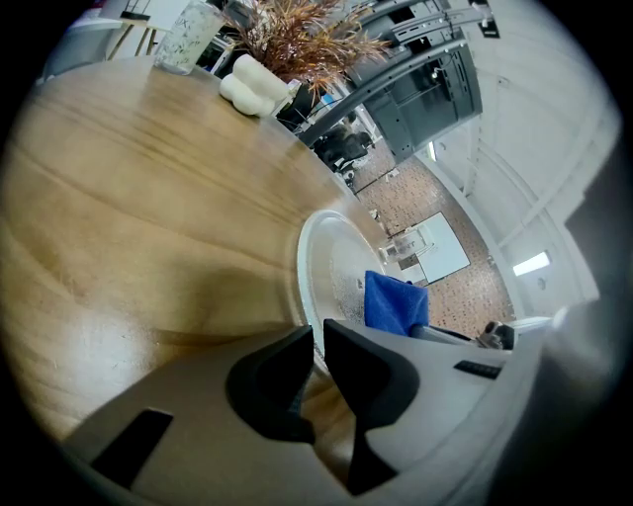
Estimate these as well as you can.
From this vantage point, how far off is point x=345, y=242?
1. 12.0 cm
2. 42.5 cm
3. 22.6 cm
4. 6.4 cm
3
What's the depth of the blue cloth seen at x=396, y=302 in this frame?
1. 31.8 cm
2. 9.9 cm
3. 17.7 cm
3
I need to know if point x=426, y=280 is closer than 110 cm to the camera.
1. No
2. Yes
1
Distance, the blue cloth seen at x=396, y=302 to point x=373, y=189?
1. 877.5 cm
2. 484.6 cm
2
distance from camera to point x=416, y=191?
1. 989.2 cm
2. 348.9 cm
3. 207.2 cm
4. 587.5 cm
2
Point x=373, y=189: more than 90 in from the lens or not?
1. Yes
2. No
1
